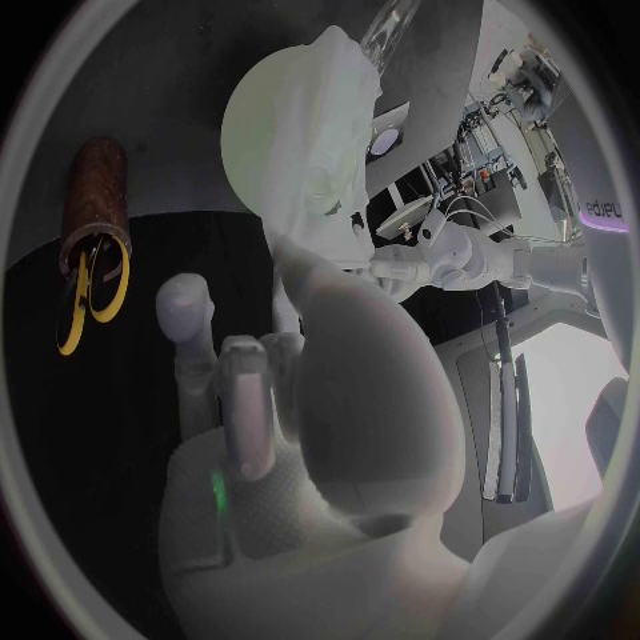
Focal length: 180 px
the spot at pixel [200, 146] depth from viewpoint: 0.171 m
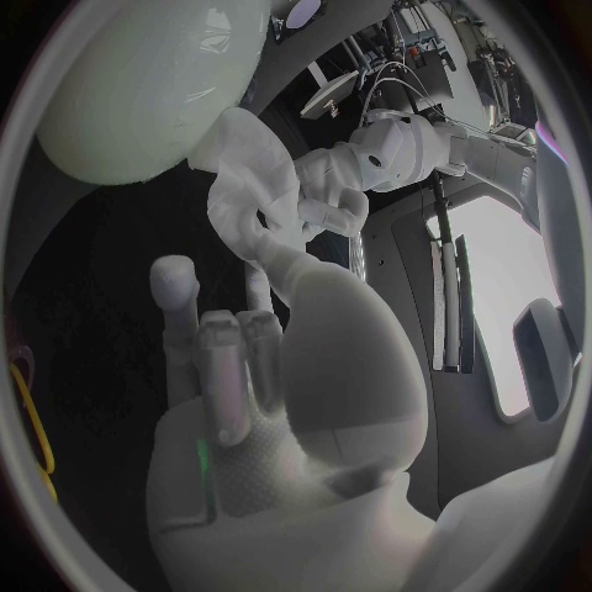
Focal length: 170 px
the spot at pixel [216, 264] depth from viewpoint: 0.589 m
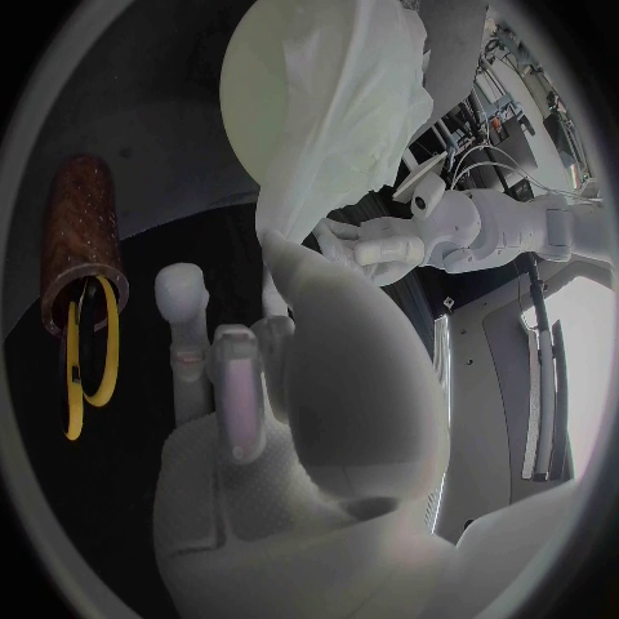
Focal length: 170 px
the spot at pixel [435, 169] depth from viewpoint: 1.127 m
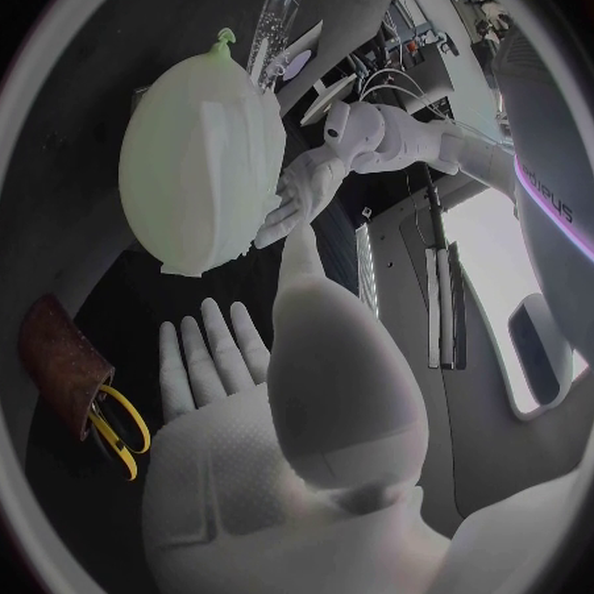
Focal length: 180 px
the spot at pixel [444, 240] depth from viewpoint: 0.524 m
